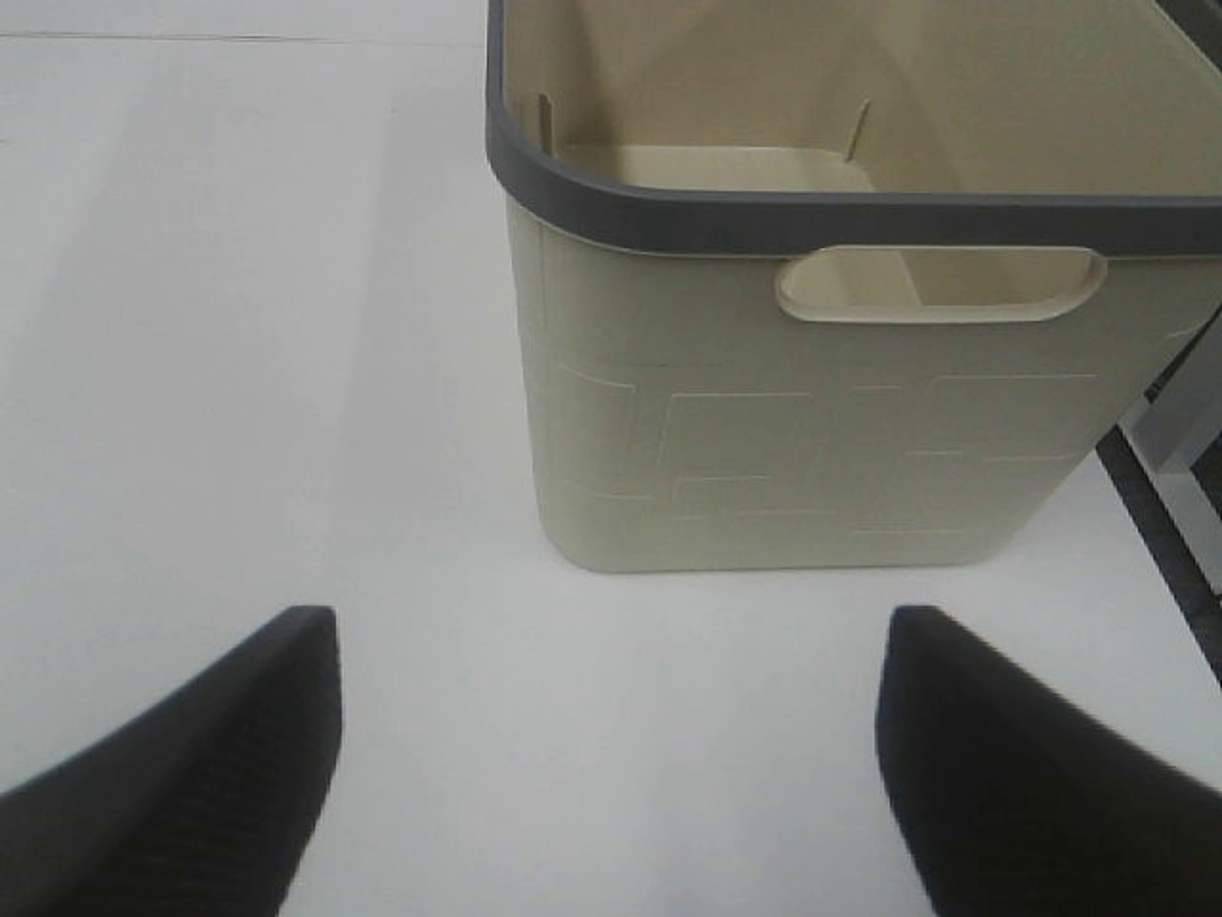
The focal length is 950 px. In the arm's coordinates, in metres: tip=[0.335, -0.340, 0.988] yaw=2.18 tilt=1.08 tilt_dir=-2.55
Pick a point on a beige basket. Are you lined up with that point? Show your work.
Beige basket: pixel (820, 440)
Where the gripper would land if lowered straight down: below the picture
Offset right in the picture ≈ 0.077 m
Offset up in the picture ≈ 0.147 m
Picture right, in the arm's axes = (cos(yaw), sin(yaw)) = (cos(2.18), sin(2.18)) = (-0.572, 0.820)
Picture up, in the arm's axes = (-sin(yaw), cos(yaw)) = (-0.820, -0.572)
Move = offset right × picture right + offset up × picture up = 0.077 × (-0.572, 0.820) + 0.147 × (-0.820, -0.572) = (-0.165, -0.021) m
Goal = tip + move = (0.335, -0.340) + (-0.165, -0.021) = (0.170, -0.361) m
Distance to move = √((-0.165)² + (-0.021)²) = 0.166 m
Lined up (within 0.02 m)? 0.166 ≥ 0.02, so no
